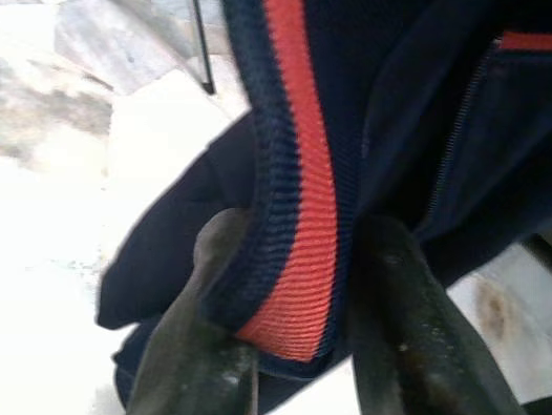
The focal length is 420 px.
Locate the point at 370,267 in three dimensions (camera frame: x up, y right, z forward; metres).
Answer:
(-0.010, 0.016, 0.072)

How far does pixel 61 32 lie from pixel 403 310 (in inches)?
42.23

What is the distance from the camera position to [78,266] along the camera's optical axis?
0.677 metres

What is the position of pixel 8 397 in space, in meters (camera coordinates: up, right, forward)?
(-0.258, -0.363, 0.558)

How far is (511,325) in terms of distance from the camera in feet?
3.322

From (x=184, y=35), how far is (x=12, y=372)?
85.9 centimetres

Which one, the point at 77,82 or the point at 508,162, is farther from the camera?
the point at 77,82

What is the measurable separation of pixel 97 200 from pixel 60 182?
69mm

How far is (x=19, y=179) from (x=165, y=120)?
317 mm

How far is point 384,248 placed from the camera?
0.249 ft

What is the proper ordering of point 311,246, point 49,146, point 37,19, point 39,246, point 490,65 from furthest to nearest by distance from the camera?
point 37,19
point 49,146
point 39,246
point 490,65
point 311,246

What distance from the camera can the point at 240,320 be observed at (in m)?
0.061

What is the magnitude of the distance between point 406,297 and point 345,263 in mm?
11

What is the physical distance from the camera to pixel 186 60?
1045 mm

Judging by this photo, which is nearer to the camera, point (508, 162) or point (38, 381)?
point (508, 162)

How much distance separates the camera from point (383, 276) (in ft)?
0.225

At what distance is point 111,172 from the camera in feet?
2.605

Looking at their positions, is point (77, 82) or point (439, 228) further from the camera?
point (77, 82)

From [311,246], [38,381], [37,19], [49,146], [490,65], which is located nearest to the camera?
[311,246]

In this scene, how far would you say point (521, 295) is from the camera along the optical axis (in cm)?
108.5

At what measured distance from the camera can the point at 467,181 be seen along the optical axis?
0.106 metres

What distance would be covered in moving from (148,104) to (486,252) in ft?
2.958

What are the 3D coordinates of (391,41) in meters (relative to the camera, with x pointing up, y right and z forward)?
(0.030, 0.021, 0.078)
